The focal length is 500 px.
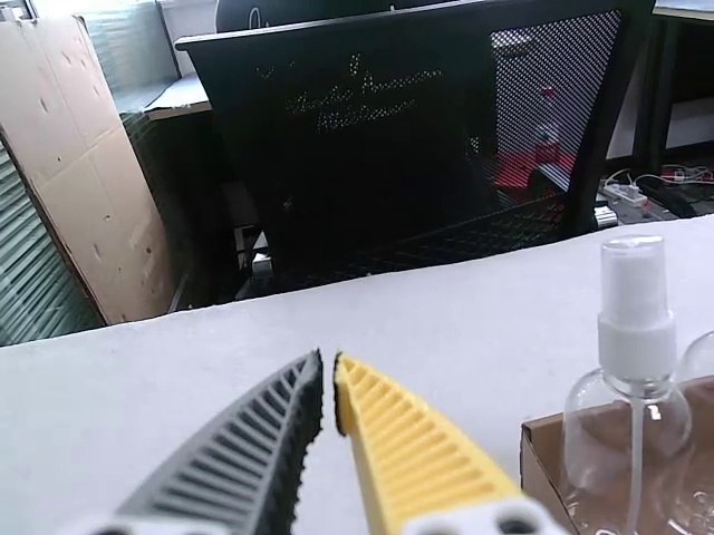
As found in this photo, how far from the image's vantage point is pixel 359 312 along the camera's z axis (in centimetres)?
39.8

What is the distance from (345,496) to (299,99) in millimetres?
364

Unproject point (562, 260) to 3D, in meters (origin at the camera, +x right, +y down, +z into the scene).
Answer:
(0.172, -0.008, 0.422)

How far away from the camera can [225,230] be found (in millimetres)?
1649

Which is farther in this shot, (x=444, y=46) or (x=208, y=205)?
(x=208, y=205)

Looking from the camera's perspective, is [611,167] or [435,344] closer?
[435,344]

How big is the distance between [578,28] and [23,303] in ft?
2.80

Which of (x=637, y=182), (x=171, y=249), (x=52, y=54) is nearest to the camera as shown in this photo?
(x=52, y=54)

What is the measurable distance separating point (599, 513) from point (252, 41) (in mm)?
424

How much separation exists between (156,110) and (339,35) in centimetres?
92.2

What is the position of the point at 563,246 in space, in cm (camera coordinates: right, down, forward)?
(17.9, -1.9, 43.7)

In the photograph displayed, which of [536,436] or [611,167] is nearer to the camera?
[536,436]

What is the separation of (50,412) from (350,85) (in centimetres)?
36.8

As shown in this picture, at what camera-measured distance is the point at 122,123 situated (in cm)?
109.4

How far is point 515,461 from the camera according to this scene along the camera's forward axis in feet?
0.89

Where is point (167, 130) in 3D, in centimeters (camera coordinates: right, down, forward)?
(-50.3, -36.9, 134.4)

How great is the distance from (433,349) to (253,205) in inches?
12.19

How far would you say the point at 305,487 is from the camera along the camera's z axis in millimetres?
273

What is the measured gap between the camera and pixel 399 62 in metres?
0.47

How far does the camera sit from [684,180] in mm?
1746

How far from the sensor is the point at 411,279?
16.91 inches

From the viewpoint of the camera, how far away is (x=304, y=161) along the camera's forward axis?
1.768ft

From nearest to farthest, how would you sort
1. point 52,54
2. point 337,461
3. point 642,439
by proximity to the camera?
point 642,439 → point 337,461 → point 52,54
